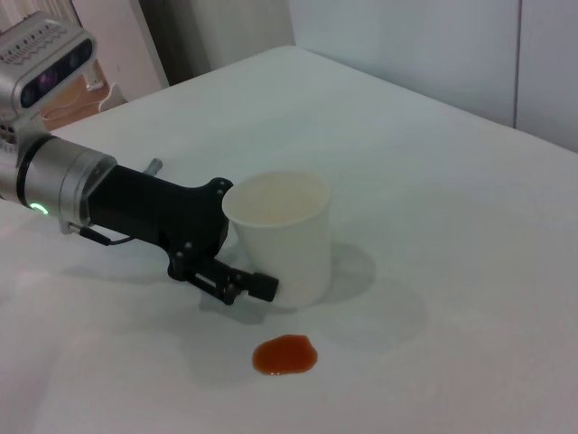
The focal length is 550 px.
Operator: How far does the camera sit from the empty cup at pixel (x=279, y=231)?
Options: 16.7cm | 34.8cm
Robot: 34.8cm
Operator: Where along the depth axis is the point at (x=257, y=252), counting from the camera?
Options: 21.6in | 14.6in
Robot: 14.6in
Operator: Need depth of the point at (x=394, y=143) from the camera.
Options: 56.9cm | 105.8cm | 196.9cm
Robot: 56.9cm
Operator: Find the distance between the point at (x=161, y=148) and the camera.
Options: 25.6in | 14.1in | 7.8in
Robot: 25.6in
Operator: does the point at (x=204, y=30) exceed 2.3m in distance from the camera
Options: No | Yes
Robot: No
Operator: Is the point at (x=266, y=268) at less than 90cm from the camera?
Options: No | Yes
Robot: Yes
